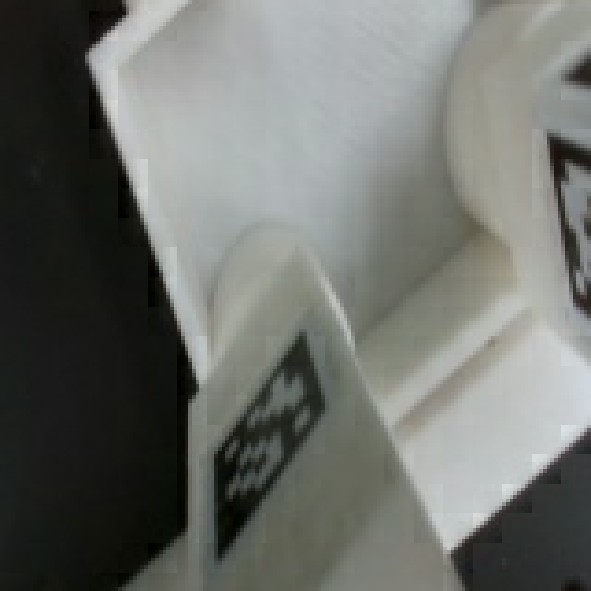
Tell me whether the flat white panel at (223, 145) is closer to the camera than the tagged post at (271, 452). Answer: nope
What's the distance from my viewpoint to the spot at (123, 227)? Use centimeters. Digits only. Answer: 14.7
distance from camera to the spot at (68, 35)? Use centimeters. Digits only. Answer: 13.9
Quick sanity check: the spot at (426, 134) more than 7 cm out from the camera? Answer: yep
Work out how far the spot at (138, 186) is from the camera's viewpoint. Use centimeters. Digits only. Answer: 12.0
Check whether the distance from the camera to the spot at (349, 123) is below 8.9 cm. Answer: nope
